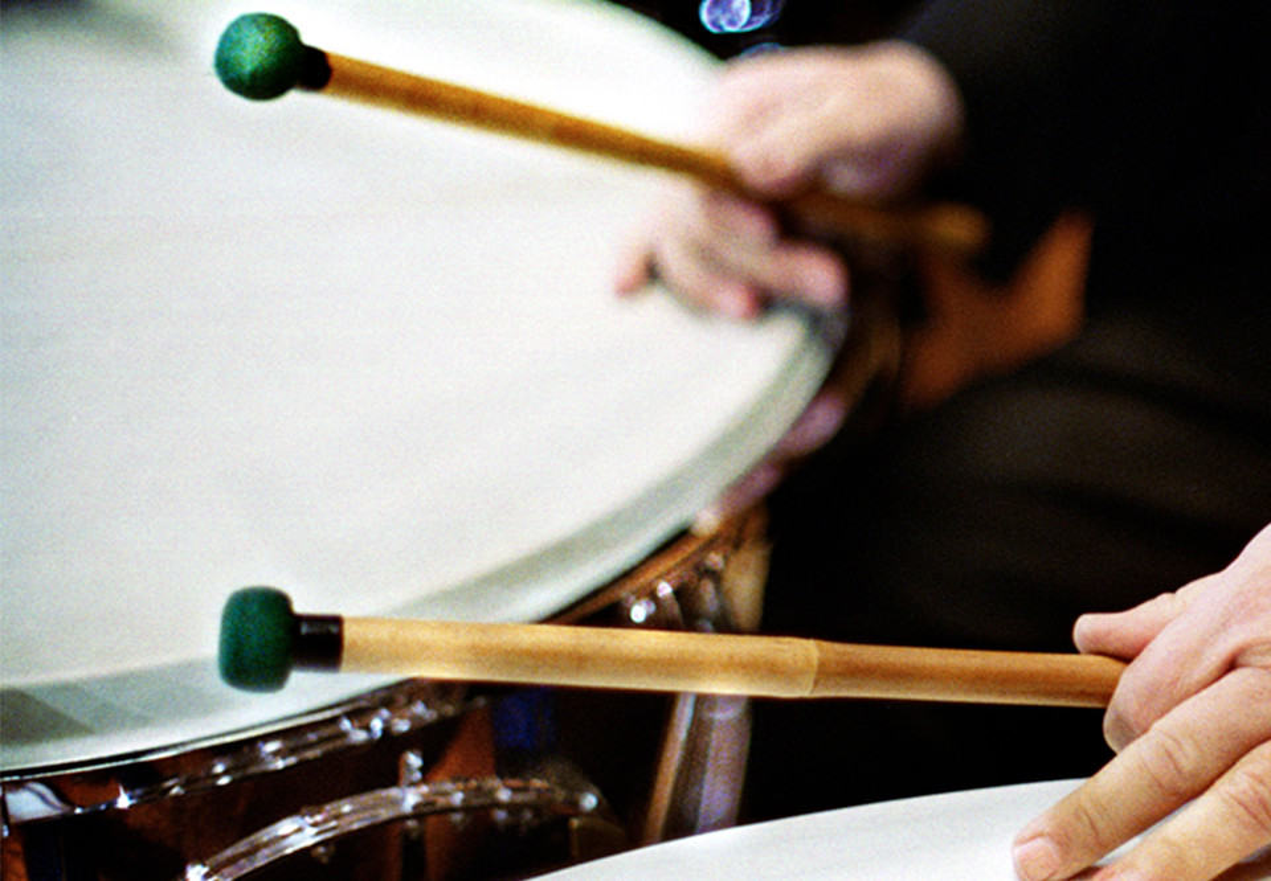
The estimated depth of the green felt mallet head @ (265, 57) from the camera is 626 mm.
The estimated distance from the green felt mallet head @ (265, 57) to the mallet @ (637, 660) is 266 mm.
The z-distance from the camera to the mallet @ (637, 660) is 478 mm.
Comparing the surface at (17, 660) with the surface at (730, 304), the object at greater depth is the surface at (730, 304).
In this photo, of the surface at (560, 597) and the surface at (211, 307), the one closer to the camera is the surface at (560, 597).
